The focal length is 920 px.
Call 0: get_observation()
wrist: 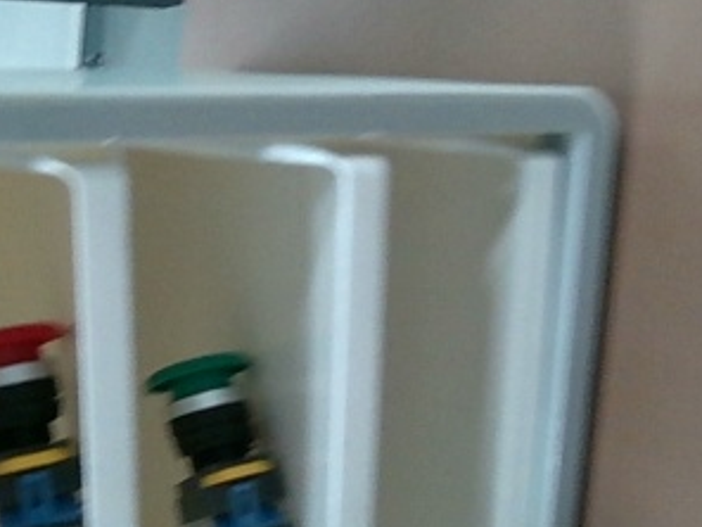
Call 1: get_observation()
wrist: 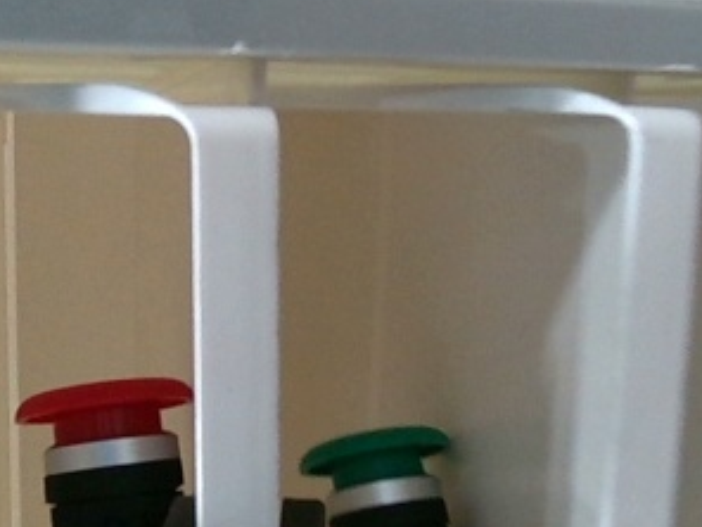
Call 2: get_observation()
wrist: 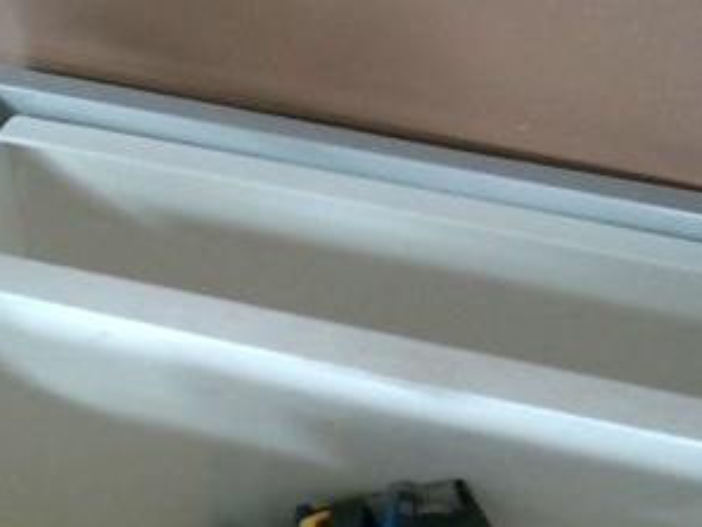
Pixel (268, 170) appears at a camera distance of 251 millimetres.
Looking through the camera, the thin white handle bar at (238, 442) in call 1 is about 135 millimetres away.
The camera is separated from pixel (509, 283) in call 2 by 257 millimetres.
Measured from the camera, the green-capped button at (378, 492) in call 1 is 218 millimetres away.
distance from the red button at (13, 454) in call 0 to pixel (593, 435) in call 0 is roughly 197 millimetres
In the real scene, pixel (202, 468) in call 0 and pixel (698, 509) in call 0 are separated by 154 millimetres, point to point.
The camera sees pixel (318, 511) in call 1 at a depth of 157 millimetres.
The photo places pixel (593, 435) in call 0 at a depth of 301 millimetres.
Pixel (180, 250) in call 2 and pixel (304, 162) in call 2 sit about 45 millimetres from each other.
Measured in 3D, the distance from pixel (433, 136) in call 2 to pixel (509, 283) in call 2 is 46 millimetres.
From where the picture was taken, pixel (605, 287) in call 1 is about 154 millimetres away.
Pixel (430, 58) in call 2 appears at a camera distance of 238 millimetres.
